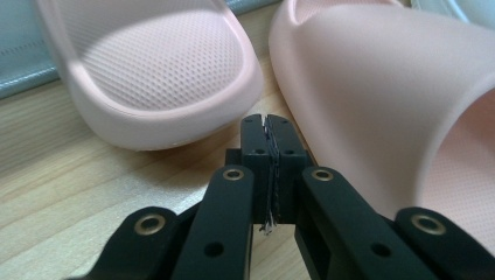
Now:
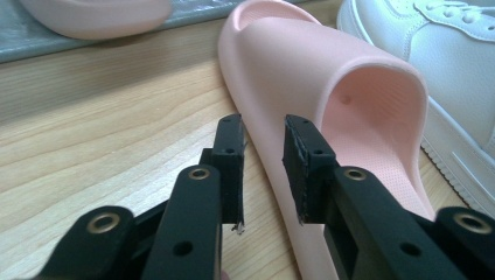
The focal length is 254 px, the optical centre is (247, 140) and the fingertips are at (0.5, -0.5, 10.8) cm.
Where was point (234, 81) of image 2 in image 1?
[292, 89]
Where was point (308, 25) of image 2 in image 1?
[398, 12]
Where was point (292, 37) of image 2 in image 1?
[380, 35]
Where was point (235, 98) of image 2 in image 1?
[294, 109]
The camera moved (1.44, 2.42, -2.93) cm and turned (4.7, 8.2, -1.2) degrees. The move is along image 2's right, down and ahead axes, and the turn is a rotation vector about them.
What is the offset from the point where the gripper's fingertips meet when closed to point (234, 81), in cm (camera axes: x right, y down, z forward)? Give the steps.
Same point in image 1: (292, 89)
Lens distortion: small
With the camera's turn undone = (292, 89) rotated by (-4.7, -8.2, 1.2) degrees = (256, 112)
Disparity in y = 112 - 81 = 31 px
Pixels from centre = 112 - 140 = -28 px
Depth = (focal length × move down - pixels from centre × move ahead) / disparity = (254 × 2.42 - (-28) × (-2.93)) / 31 = (614.68 - 82.04) / 31 = 532.64 / 31 = 17.2 cm
Right of the camera = (x - centre x) × depth / focal length = (234 - 247) × 17.2 / 254 = -0.9 cm
Down from the camera = (y - centre y) × depth / focal length = (81 - 140) × 17.2 / 254 = -4.0 cm
Offset = (right, down, depth) - fingertips = (-0.9, -4.0, 17.2) - (0.5, -0.5, 10.8) = (-1.4, -3.5, 6.4) cm
If I closed now, would that point be between the fingertips? no
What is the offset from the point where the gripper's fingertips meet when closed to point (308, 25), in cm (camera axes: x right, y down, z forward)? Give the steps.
Same point in image 1: (398, 12)
Lens distortion: small
With the camera's turn undone = (398, 12) rotated by (-4.7, -8.2, 1.2) degrees = (350, 47)
Disparity in x = 350 - 308 = 42 px
Pixels from centre = 350 - 247 = 103 px
Depth = (focal length × move right - pixels from centre × move ahead) / disparity = (254 × 1.44 - 103 × (-2.93)) / 42 = (365.76 - (-301.79)) / 42 = 667.55 / 42 = 15.9 cm
Right of the camera = (x - centre x) × depth / focal length = (308 - 247) × 15.9 / 254 = 3.8 cm
Down from the camera = (y - centre y) × depth / focal length = (25 - 140) × 15.9 / 254 = -7.2 cm
Offset = (right, down, depth) - fingertips = (3.8, -7.2, 15.9) - (0.5, -0.5, 10.8) = (3.3, -6.7, 5.1) cm
If I closed now, would that point be between the fingertips? no
